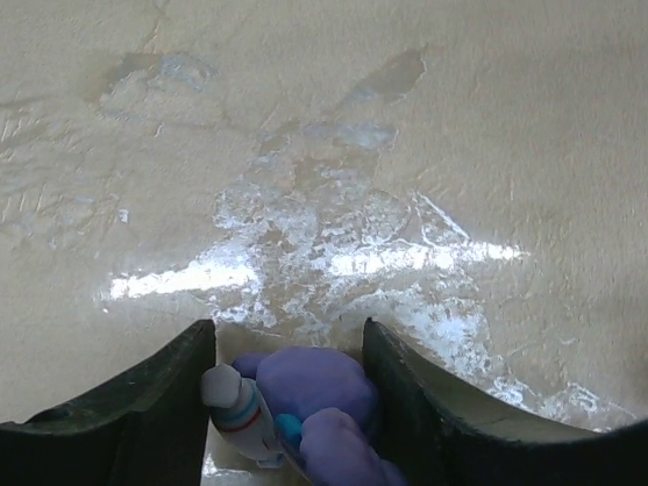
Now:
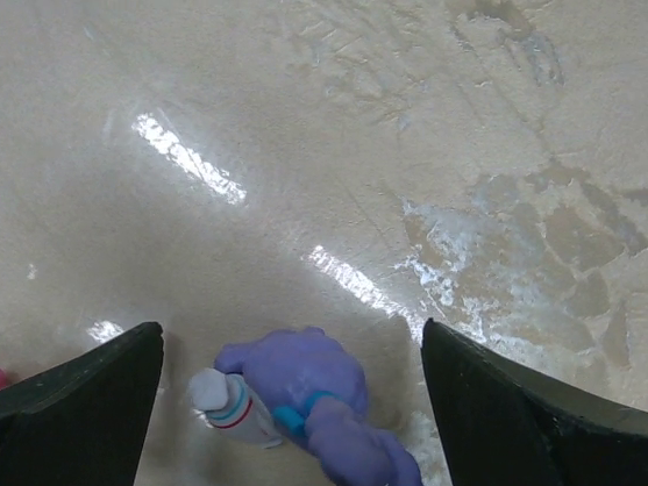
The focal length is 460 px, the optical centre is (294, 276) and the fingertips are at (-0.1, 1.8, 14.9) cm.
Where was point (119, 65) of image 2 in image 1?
out of view
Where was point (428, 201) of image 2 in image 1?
[191, 257]
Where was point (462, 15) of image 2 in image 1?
[103, 96]
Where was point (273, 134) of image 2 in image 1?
[40, 311]
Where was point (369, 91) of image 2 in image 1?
[81, 216]
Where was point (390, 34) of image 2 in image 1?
[63, 160]
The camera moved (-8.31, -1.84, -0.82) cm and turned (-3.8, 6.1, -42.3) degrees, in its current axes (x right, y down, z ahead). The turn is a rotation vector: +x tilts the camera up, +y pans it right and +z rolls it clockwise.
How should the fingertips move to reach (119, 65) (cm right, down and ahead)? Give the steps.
Same point in image 1: out of view, so can't triangulate
Estimated depth ≈ 16.4 cm
Right of the camera = (x - centre x) * depth / focal length = (119 - 294) * 16.4 / 460 = -6.2 cm
Down from the camera = (y - centre y) * depth / focal length = (65 - 276) * 16.4 / 460 = -7.5 cm
Offset = (right, down, depth) - fingertips = (-6.2, -7.5, 16.4) - (-0.1, 1.8, 14.9) = (-6.1, -9.3, 1.5) cm
Would the fingertips close on that exact spot? no
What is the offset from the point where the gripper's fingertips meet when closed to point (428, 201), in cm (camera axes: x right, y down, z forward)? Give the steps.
Same point in image 1: (191, 257)
Lens distortion: small
Without the rotation = (191, 257) rotated by (3.8, -6.1, 42.3) degrees = (194, 144)
Parallax in x = 194 - 428 = -234 px
Pixels from centre = 194 - 294 = -100 px
Depth = (focal length * move right - pixels from centre * move ahead) / parallax = (460 * (-8.31) - (-100) * (-0.82)) / (-234) = (-3822.6 - 82) / (-234) = -3904.6 / (-234) = 16.7 cm
Right of the camera = (x - centre x) * depth / focal length = (428 - 294) * 16.7 / 460 = 4.9 cm
Down from the camera = (y - centre y) * depth / focal length = (201 - 276) * 16.7 / 460 = -2.7 cm
Offset = (right, down, depth) - fingertips = (4.9, -2.7, 16.7) - (-0.1, 1.8, 14.9) = (5.0, -4.5, 1.8) cm
Would the fingertips close on that exact spot? no
